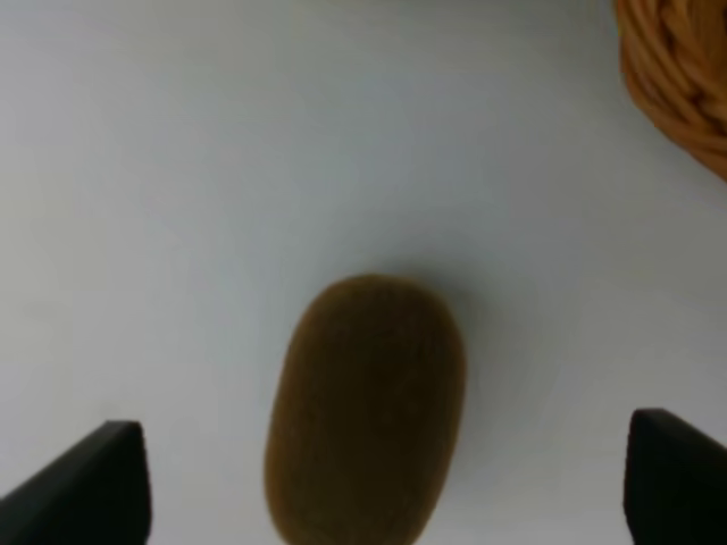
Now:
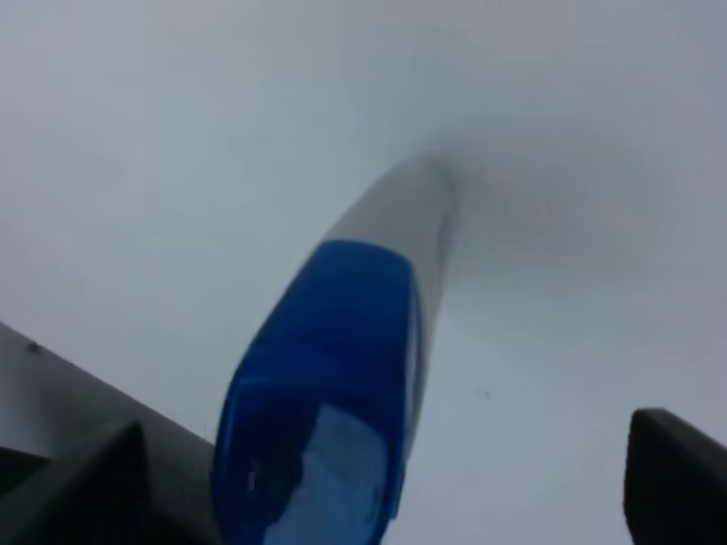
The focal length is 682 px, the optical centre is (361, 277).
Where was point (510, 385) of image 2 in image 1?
out of view
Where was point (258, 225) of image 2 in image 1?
out of view
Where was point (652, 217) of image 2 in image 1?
out of view
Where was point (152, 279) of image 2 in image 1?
out of view
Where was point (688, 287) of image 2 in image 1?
out of view
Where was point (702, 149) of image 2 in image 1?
out of view
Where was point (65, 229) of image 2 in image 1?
out of view
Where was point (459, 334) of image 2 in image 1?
out of view
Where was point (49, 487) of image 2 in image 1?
on the gripper
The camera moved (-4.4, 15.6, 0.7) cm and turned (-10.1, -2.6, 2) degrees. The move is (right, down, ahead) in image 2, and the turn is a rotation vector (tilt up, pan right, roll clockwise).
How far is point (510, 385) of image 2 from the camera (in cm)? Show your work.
In image 1: out of view, so can't triangulate
Depth by eye ≈ 29.4 cm
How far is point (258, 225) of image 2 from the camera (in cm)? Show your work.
In image 1: out of view, so can't triangulate
Depth by eye ≈ 28.4 cm
